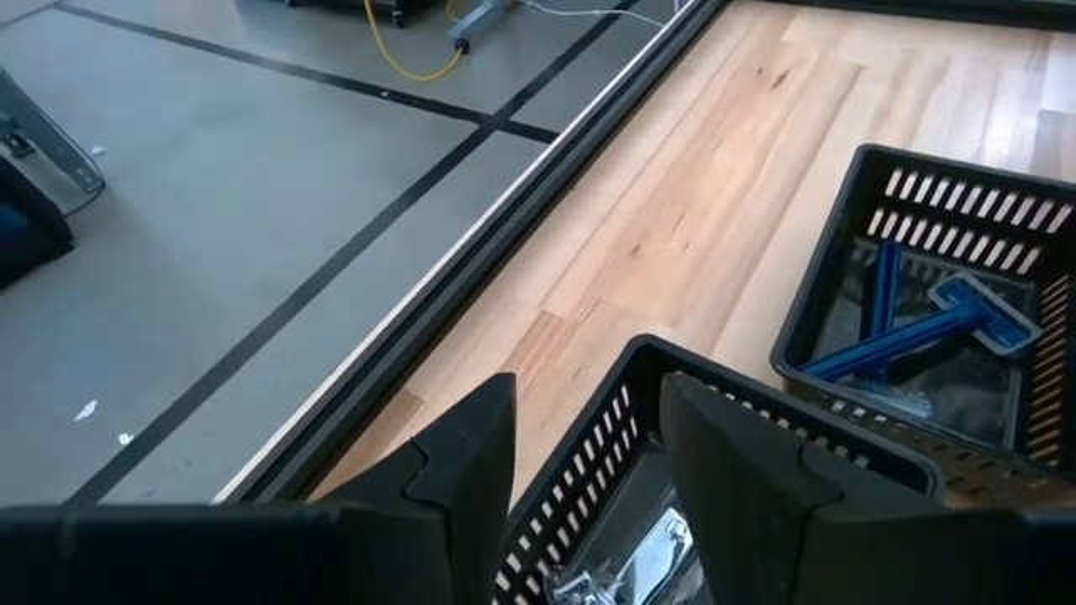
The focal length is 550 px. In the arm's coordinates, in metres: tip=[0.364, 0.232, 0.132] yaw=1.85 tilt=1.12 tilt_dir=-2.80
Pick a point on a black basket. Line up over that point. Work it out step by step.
Black basket: at (589, 468)
Where the gripper would land: below the picture
Offset right in the picture ~ -0.007 m
Offset up in the picture ~ 0.041 m
Picture right, in the arm's axes = (cos(yaw), sin(yaw)) = (cos(1.85), sin(1.85)) = (-0.276, 0.961)
Picture up, in the arm's axes = (-sin(yaw), cos(yaw)) = (-0.961, -0.276)
Move = offset right * picture right + offset up * picture up = -0.007 * (-0.276, 0.961) + 0.041 * (-0.961, -0.276) = (-0.037, -0.018) m
New position = tip + move = (0.364, 0.232) + (-0.037, -0.018) = (0.327, 0.214) m
Distance to move = sqrt((-0.037)**2 + (-0.018)**2) = 0.041 m
Lined up already (within 0.02 m)? 0.041 >= 0.02, so no
